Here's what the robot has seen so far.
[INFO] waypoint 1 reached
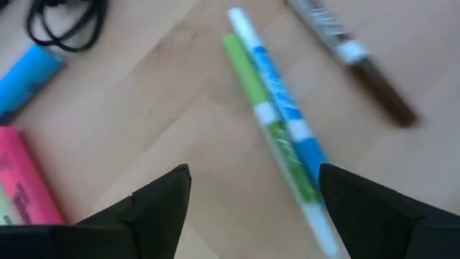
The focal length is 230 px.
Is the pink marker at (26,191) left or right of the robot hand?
Left.
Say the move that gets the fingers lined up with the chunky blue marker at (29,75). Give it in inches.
5.6 in left / 1.5 in up.
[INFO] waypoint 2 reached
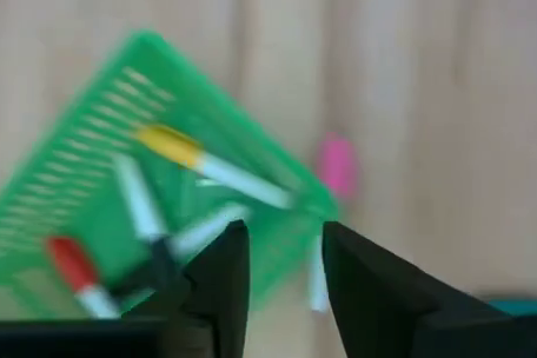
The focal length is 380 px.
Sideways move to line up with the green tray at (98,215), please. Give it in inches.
3.7 in left.
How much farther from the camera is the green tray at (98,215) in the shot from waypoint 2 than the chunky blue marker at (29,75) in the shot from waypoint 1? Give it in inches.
2.4 in.
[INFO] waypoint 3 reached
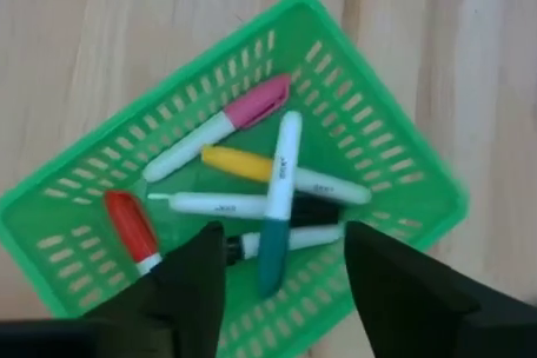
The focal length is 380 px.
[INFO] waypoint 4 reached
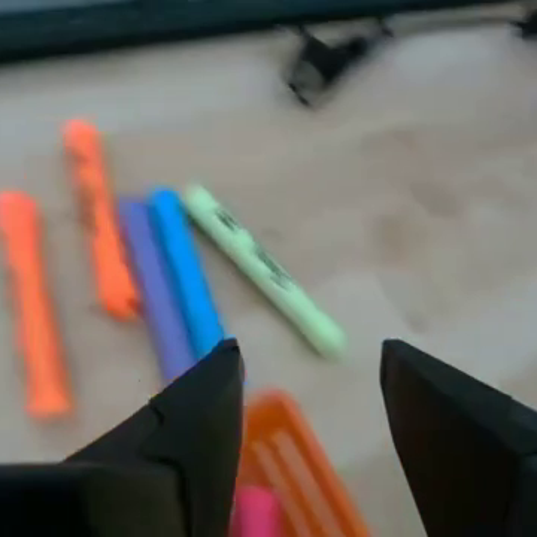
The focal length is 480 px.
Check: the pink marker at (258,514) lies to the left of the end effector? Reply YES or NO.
YES.
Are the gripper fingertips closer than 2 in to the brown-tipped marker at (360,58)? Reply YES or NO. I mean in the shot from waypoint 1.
NO.
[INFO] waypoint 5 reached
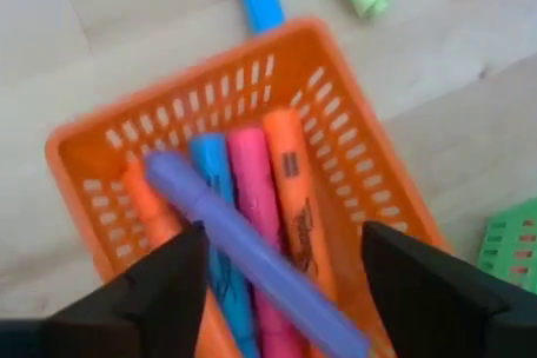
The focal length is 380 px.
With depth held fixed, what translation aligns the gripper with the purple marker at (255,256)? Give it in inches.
0.3 in left / 1.1 in down.
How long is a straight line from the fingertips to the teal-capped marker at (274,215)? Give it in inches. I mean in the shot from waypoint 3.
Approximately 2.5 in.
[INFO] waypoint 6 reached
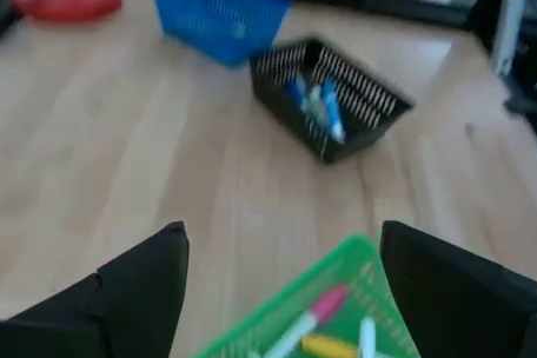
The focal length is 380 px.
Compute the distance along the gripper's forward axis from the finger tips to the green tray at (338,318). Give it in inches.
Approximately 5.0 in.
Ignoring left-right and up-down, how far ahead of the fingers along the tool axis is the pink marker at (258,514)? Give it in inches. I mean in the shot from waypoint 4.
Approximately 2.4 in.
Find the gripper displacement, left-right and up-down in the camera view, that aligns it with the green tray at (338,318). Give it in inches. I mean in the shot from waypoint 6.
2.2 in right / 5.5 in down.
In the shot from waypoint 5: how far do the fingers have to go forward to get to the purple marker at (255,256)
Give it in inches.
Approximately 1.3 in.
